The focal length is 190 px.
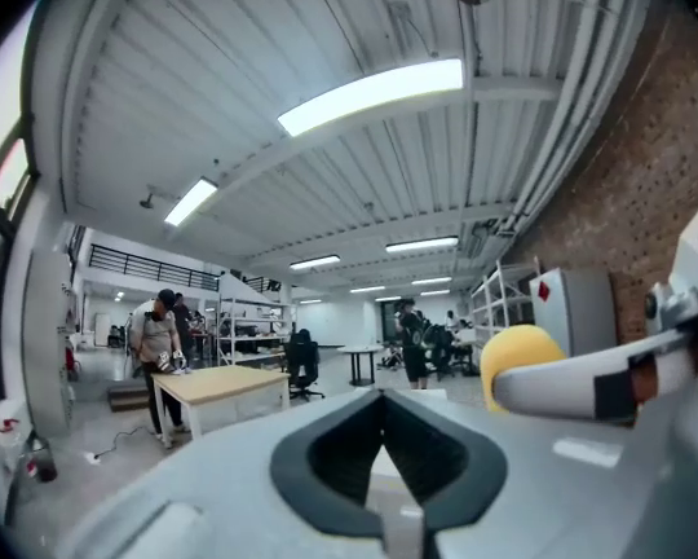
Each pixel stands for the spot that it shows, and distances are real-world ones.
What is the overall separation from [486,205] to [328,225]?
2273 millimetres

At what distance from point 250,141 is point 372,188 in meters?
1.32

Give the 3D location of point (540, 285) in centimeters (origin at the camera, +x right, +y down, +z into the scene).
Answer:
(147.4, 1.8, 107.5)

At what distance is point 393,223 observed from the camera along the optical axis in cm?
272.3

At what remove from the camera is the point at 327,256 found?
3.30 meters

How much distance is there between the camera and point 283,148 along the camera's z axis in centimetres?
140.7

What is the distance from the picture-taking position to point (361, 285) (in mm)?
4584

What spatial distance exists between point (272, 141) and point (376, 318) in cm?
401.6

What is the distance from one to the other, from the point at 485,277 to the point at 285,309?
4.02 m

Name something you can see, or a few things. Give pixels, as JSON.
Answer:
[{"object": "soap", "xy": [520, 351]}]

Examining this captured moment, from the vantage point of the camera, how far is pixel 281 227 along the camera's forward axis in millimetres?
2907

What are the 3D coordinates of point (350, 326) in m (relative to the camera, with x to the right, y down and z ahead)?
(0.036, 1.098, 4.403)

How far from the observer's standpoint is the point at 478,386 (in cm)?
227.2

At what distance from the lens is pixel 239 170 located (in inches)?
65.04

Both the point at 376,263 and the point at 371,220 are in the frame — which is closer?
the point at 371,220

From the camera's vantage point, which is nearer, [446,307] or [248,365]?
[248,365]

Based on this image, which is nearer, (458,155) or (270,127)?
(270,127)

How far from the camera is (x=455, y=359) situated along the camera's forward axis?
3548 mm
